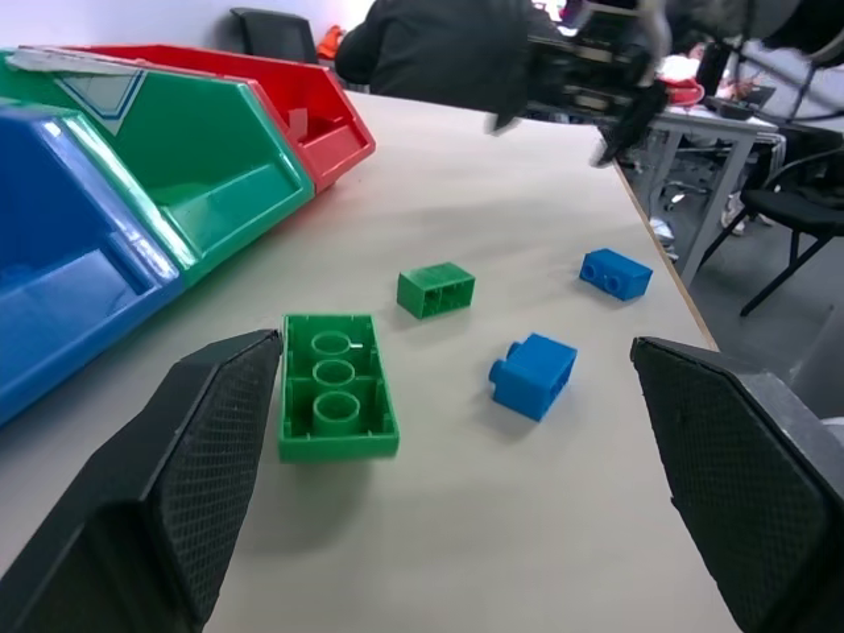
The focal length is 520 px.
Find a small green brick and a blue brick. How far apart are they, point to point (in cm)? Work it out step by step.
Small green brick: pixel (431, 290), depth: about 24.5 cm
Blue brick: pixel (529, 381), depth: about 18.7 cm
Gap in the image plane: about 4.9 cm
Depth gap = 24.5 - 18.7 = 5.8 cm
Straight-line distance = sqrt(gap in the image plane^2 + depth gap^2) = sqrt(4.9^2 + 5.8^2) = 7.6 cm
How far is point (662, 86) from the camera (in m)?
0.33
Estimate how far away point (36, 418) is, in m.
0.16
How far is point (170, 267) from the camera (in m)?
0.19
